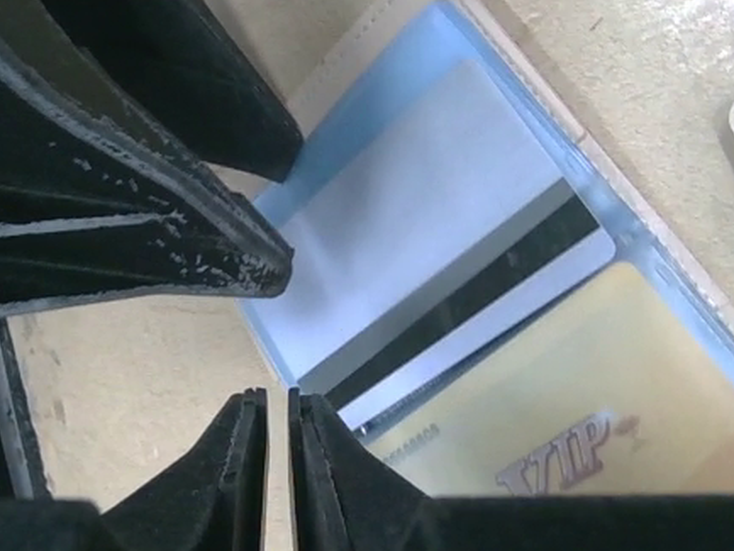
Scanning the image from right to left, is the gold card at pixel 607,419 passed before the whitish card at pixel 421,216? Answer: yes
With pixel columns counted from the left edge, is the gold card at pixel 607,419's column minus the centre column positive or negative? Answer: positive
